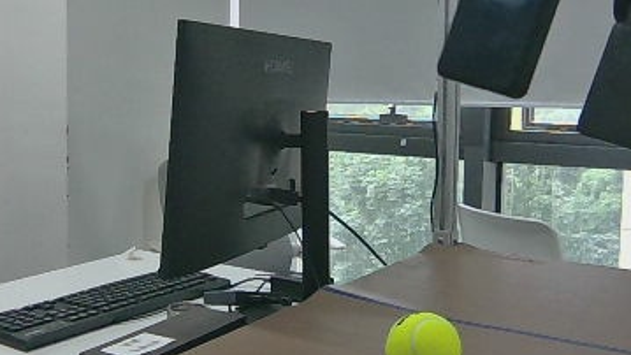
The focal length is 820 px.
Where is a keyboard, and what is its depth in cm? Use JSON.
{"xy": [58, 318], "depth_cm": 121.1}
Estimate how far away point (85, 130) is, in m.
2.312
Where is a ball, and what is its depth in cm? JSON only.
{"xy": [426, 345], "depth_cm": 72.9}
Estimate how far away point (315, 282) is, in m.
1.177
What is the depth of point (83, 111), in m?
2.301
